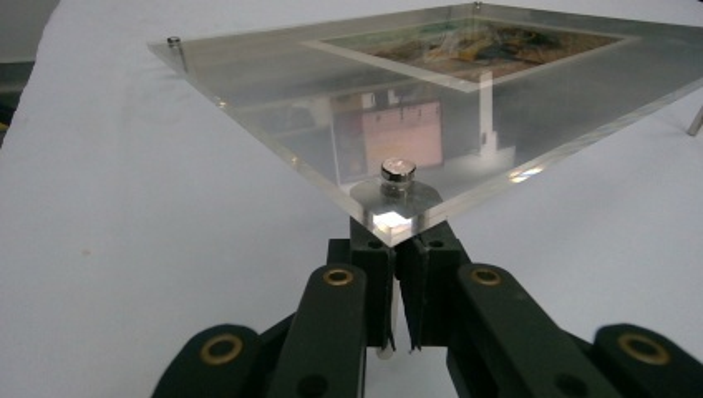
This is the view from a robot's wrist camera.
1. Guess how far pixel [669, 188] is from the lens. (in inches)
Estimated at 8.6 inches.
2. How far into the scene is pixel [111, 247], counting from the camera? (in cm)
It's about 15.2 centimetres away.
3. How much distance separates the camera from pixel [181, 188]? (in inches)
It's 7.0 inches away.
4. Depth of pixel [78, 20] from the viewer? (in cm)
The camera is 28.4 centimetres from pixel [78, 20].
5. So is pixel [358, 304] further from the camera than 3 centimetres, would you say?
Yes.
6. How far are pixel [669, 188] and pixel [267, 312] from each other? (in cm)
They're about 24.6 centimetres apart.
